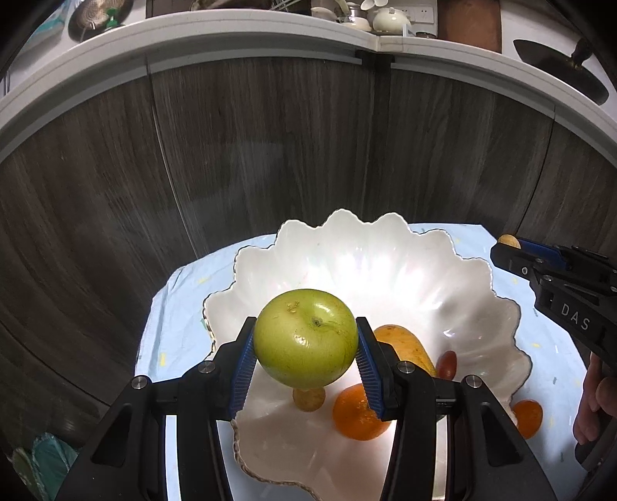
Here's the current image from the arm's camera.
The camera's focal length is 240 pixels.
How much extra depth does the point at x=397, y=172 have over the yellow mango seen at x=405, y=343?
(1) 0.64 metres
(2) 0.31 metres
(2)
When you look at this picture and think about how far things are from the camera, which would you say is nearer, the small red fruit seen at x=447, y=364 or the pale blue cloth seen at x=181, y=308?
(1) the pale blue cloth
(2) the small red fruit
(2)
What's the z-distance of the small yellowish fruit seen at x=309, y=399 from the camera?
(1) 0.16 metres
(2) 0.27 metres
(1)
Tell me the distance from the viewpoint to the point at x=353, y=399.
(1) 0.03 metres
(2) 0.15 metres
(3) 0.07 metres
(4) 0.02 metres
(2)
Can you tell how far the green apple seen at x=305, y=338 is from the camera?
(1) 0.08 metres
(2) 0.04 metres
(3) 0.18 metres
(1)
